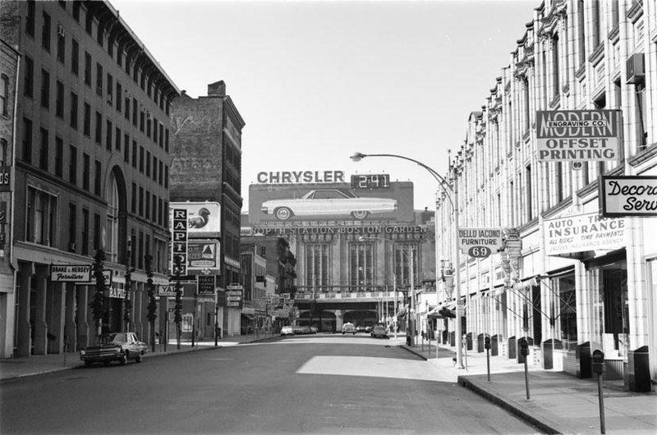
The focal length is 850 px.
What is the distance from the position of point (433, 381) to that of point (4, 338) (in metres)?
22.5

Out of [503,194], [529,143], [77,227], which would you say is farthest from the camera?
[77,227]

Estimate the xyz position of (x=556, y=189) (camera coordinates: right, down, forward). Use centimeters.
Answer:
(805, -100, 3008)

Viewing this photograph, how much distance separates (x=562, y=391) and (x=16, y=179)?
3001 centimetres

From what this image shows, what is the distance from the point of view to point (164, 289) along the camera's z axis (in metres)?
56.6

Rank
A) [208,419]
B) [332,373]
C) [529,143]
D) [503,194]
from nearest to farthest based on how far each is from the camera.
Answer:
[208,419], [332,373], [529,143], [503,194]

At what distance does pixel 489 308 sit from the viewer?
45125 millimetres

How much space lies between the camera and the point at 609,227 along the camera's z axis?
22.0 meters

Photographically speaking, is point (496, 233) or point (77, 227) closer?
point (496, 233)

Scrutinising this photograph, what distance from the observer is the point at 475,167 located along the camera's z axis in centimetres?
5181

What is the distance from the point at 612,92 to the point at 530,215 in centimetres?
1303

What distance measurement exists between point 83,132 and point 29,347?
1449 centimetres

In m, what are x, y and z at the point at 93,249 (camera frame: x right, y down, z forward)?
(-14.88, 2.05, 53.84)

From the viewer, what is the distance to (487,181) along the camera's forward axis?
4631 cm

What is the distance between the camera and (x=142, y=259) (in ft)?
217

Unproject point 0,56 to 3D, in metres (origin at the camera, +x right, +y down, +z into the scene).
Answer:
(-15.09, -7.42, 39.16)

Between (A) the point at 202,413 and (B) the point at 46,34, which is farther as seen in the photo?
(B) the point at 46,34

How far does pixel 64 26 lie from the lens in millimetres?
48906

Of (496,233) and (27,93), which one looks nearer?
(496,233)

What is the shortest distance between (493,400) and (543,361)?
1119cm

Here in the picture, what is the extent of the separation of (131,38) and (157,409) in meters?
47.3

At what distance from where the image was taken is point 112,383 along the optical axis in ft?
81.4

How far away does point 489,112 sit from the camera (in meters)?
44.2
